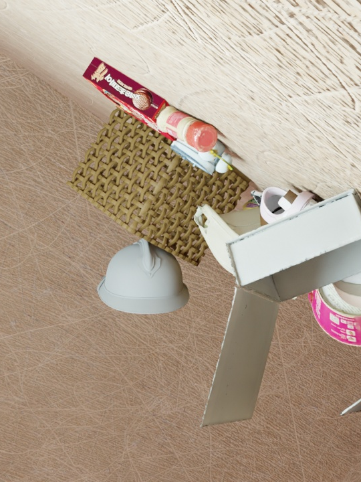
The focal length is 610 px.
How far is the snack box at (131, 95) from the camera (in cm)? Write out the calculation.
Opposite edges: (86, 68), (159, 114)
Physical size: about 14.2 cm
Size in the image = sqrt((159 - 86)^2 + (114 - 68)^2) = 86 px
Depth = focal length * physical size / size in the image = 610 * 14.2 / 86 = 100.7 cm
